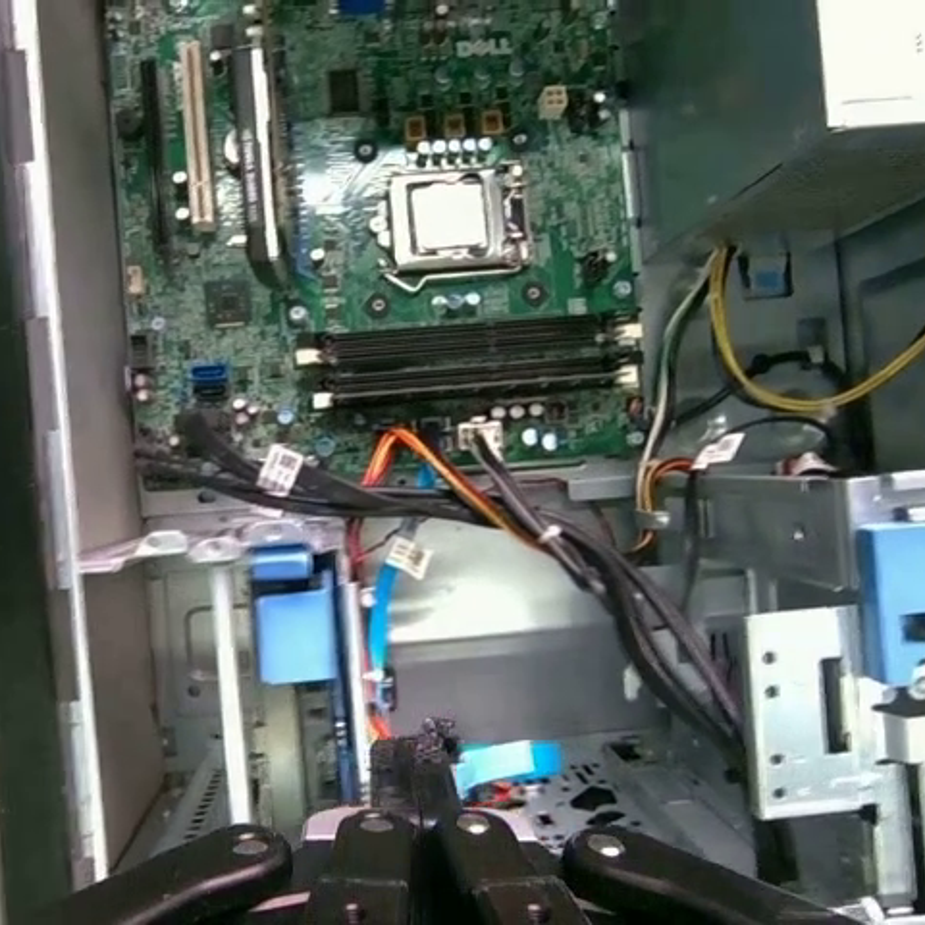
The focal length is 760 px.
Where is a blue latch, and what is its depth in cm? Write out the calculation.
Pixel: (918, 567)
Endpoints: (919, 525), (919, 663)
Apparent size = 663 - 525 = 138 px
Physical size ≈ 3.9 cm
Depth = focal length * physical size / apparent size = 760 * 3.9 / 138 = 21.5 cm
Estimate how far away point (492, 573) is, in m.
0.384
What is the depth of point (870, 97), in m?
0.227
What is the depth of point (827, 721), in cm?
22.2
